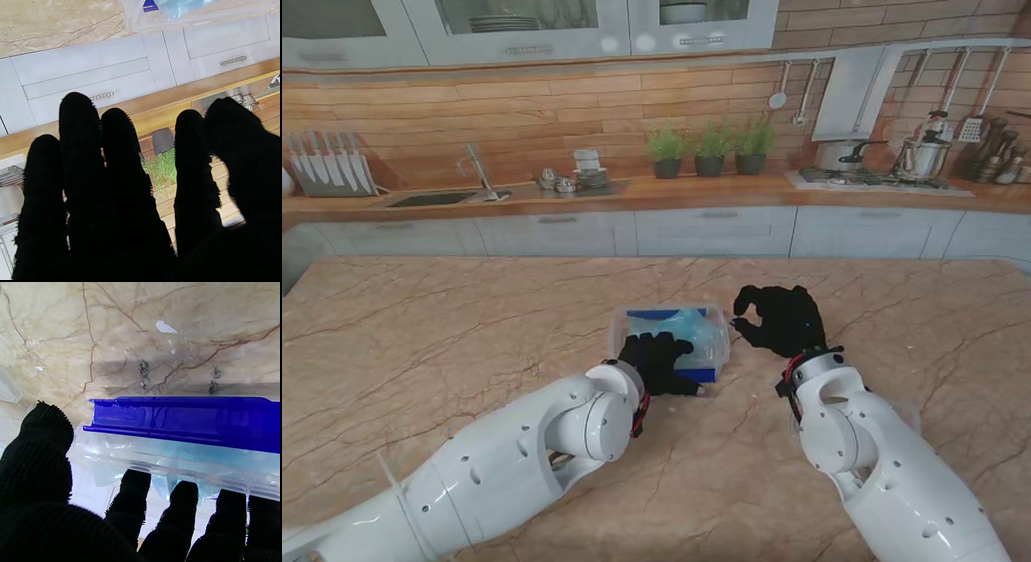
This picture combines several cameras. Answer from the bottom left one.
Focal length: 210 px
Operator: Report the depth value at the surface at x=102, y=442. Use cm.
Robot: 16.3 cm.
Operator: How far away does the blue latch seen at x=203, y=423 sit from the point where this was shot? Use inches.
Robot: 4.7 in.
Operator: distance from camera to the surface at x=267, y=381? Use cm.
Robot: 12.5 cm.
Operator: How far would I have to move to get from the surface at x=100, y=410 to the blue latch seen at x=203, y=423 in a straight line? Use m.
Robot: 0.082 m.
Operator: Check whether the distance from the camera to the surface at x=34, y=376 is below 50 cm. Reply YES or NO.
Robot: YES.
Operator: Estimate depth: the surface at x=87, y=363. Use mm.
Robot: 181 mm.
